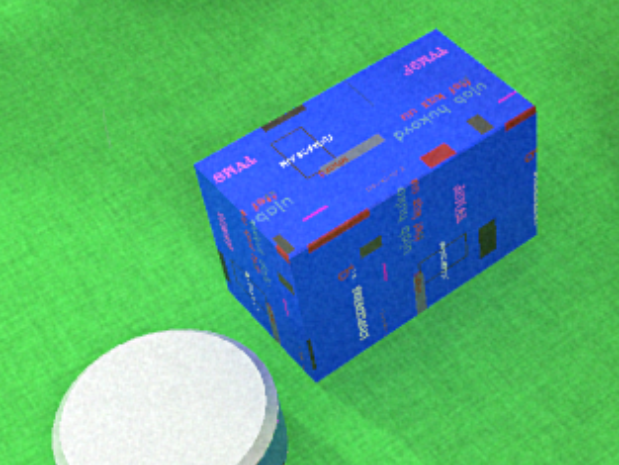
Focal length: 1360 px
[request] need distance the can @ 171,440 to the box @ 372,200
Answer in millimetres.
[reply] 117 millimetres
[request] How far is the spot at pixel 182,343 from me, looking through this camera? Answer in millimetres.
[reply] 551 millimetres
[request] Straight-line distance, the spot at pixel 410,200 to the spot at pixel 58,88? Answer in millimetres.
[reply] 250 millimetres
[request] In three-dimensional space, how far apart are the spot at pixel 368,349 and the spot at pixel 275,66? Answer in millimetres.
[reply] 189 millimetres
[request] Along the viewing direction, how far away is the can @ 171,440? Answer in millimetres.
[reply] 521 millimetres
